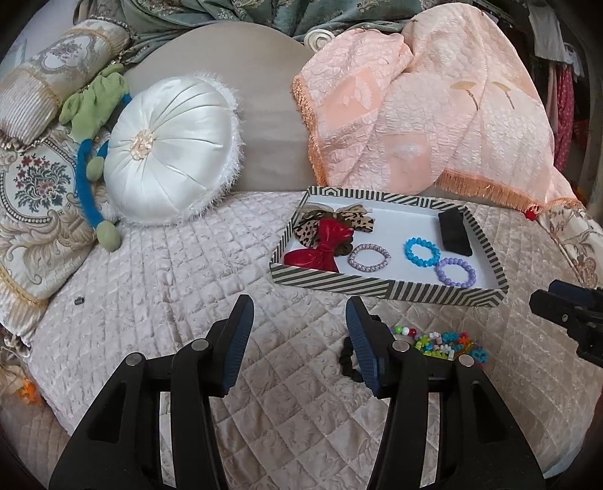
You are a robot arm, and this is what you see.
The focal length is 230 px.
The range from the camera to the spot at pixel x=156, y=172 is 39.3 centimeters.
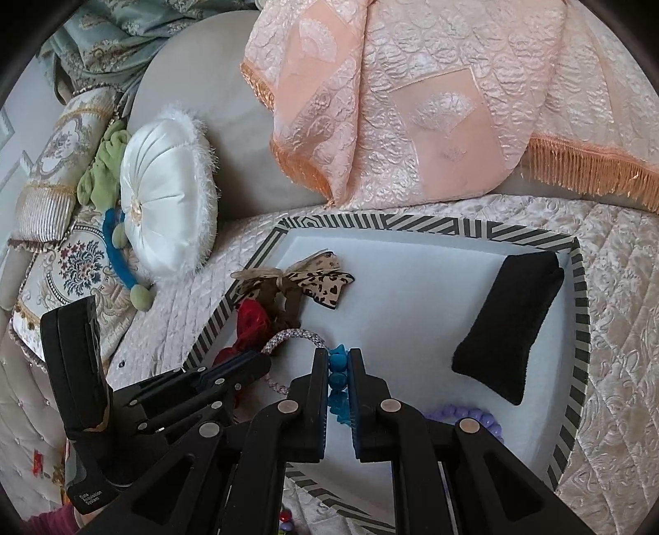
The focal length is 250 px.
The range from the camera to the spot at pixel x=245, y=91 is 29.2 centimeters.
